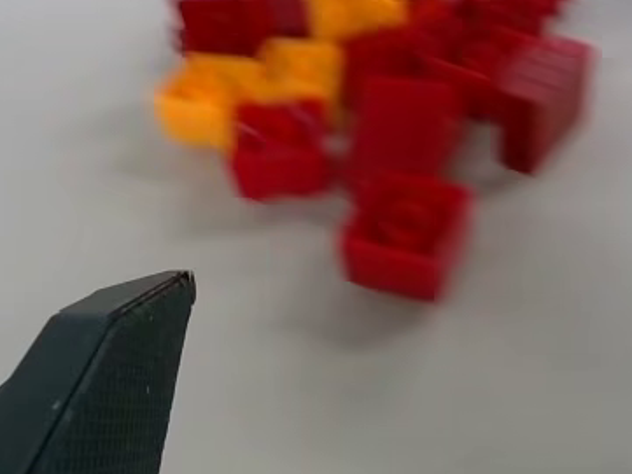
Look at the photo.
Seen from the camera, the spot at (235,25) lies further off than the spot at (21,427) by about 20 cm.
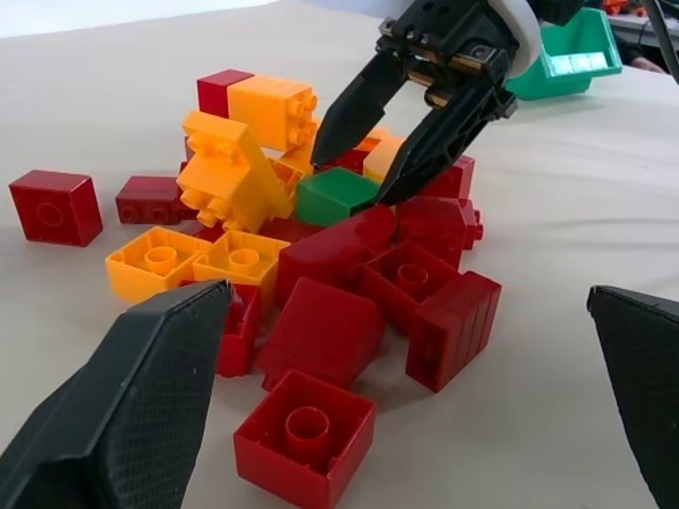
Seen from the camera, the spot at (610,70) lies further off than the spot at (363,76) by about 26 cm.
